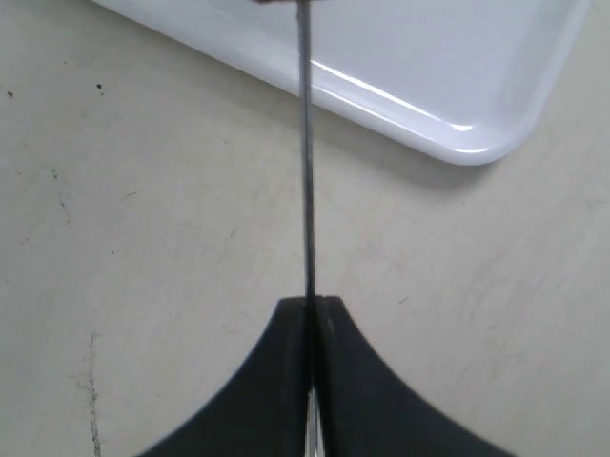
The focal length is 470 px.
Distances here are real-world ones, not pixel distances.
**Question:** Judging from the image, how far is the spot at pixel (511, 417) from the spot at pixel (161, 107)?
**Answer:** About 21.6 cm, straight-line.

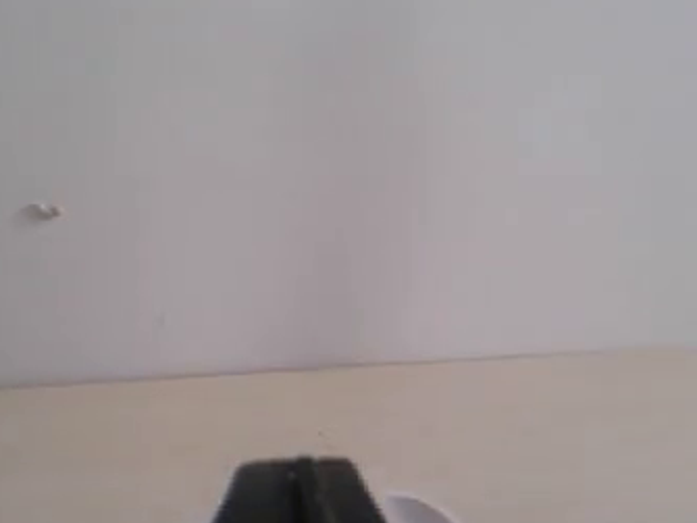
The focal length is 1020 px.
**Question:** Judging from the image, how far is the spot at pixel (550, 351) from the spot at pixel (290, 492)?
**Answer:** About 78.2 cm, straight-line.

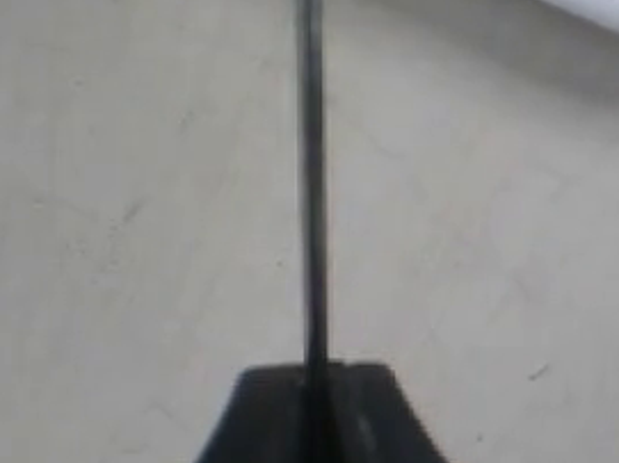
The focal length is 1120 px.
**Question:** Judging from the image, how far is the spot at pixel (512, 236) from the spot at pixel (581, 174)?
**Answer:** About 1.7 cm, straight-line.

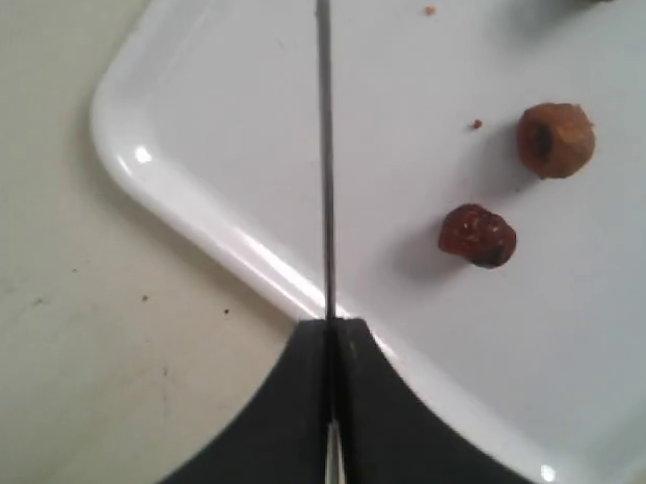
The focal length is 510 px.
**Question:** Judging from the image, how far is the spot at pixel (260, 295) from the spot at pixel (256, 231)?
**Answer:** About 2.9 cm, straight-line.

